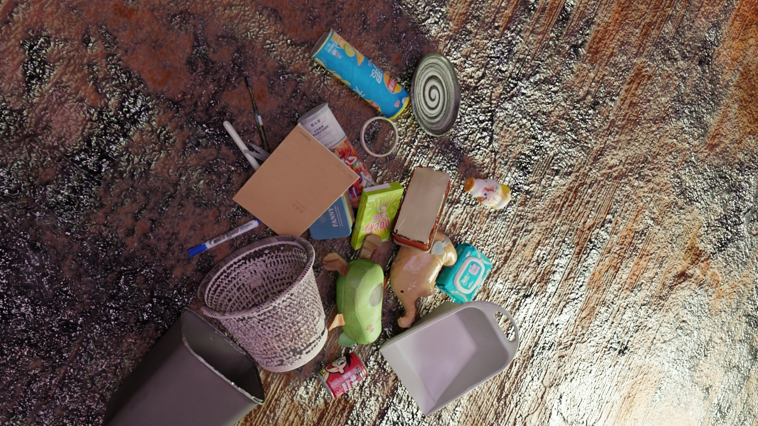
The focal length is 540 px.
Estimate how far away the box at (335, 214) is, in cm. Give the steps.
Edges: (348, 196), (310, 236)
Real size ≈ 10.8 cm
Apparent size = sqrt((348 - 310)^2 + (236 - 196)^2) = 55 px
Distance from the camera = focal length * real size / apparent size = 540 * 10.8 / 55 = 106.0 cm
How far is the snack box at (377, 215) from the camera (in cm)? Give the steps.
Edges: (379, 184), (359, 248)
Real size ≈ 13.9 cm
Apparent size = sqrt((379 - 359)^2 + (248 - 184)^2) = 67 px
Distance from the camera = focal length * real size / apparent size = 540 * 13.9 / 67 = 112.0 cm
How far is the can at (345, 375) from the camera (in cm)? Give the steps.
Edges: (325, 387), (362, 361)
Real size ≈ 9.7 cm
Apparent size = sqrt((362 - 325)^2 + (387 - 361)^2) = 45 px
Distance from the camera = focal length * real size / apparent size = 540 * 9.7 / 45 = 116.4 cm
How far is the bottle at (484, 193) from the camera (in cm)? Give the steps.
Edges: (465, 182), (509, 201)
Real size ≈ 11.2 cm
Apparent size = sqrt((509 - 465)^2 + (201 - 182)^2) = 48 px
Distance from the camera = focal length * real size / apparent size = 540 * 11.2 / 48 = 126.0 cm
